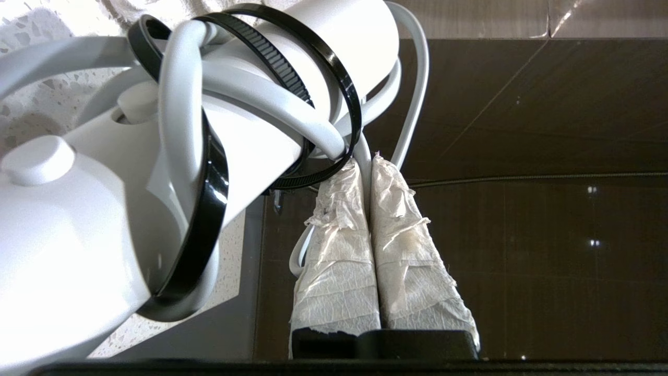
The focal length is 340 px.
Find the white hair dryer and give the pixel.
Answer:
(104, 219)

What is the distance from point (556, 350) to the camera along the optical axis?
1.056 m
